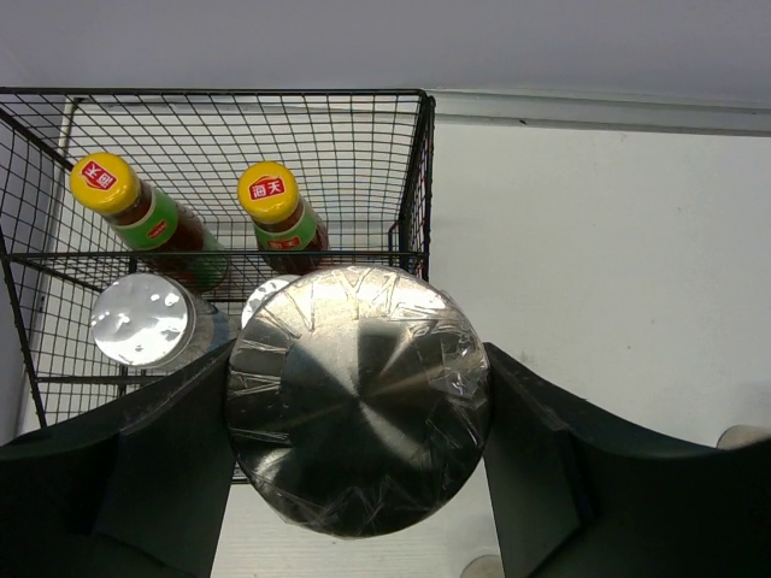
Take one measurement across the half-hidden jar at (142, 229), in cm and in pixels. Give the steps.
Actual span ~ 4.1 cm
Opposite edges: (127, 246), (171, 199)
Span in pixels = sqrt((171 - 127)**2 + (246 - 199)**2) = 64 px
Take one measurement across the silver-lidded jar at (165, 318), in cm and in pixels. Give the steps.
Actual span ~ 5.3 cm
Opposite edges: (135, 366), (184, 289)
Span in pixels = sqrt((184 - 135)**2 + (366 - 289)**2) = 91 px
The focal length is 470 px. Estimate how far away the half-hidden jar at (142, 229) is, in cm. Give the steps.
Distance from the camera = focal length * actual span / span in pixels = 470 * 4.1 / 64 = 30.1 cm
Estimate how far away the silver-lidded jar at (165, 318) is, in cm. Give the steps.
Distance from the camera = focal length * actual span / span in pixels = 470 * 5.3 / 91 = 27.4 cm
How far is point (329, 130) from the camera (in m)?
0.513
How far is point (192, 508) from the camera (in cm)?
10.3
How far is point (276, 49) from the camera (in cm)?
47.3
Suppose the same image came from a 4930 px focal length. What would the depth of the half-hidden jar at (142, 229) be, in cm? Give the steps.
Distance from the camera = focal length * actual span / span in pixels = 4930 * 4.1 / 64 = 315.8 cm
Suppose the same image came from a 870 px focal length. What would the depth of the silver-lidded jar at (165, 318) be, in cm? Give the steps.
Distance from the camera = focal length * actual span / span in pixels = 870 * 5.3 / 91 = 50.7 cm
